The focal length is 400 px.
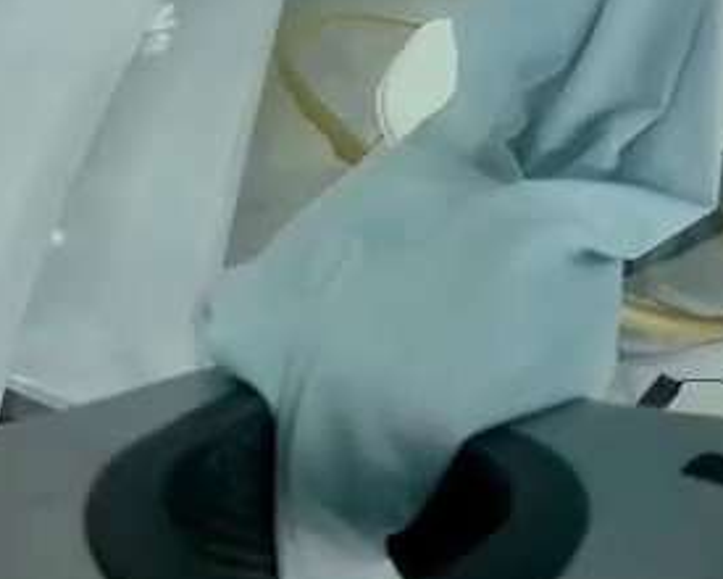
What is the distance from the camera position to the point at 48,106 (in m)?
0.28

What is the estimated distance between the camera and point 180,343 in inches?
28.54

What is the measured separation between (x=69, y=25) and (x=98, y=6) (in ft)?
0.14

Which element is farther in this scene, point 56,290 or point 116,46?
point 56,290

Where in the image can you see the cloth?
(529,190)

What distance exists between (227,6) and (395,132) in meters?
0.82

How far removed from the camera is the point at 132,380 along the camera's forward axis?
2.336 feet

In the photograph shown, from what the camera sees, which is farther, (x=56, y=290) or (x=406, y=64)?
(x=56, y=290)

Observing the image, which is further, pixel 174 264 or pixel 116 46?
pixel 174 264

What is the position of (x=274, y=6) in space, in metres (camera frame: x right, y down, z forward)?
(-0.234, -0.768, 0.878)

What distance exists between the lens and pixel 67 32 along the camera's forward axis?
0.31 meters

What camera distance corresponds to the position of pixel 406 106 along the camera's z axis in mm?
477

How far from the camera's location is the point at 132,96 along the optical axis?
80.6 centimetres

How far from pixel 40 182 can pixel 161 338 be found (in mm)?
491

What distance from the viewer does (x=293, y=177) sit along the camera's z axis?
0.98 metres

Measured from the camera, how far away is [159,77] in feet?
2.69

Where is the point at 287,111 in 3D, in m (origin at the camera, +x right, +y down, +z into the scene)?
(-0.204, -0.488, 1.010)

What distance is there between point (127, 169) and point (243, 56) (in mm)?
409
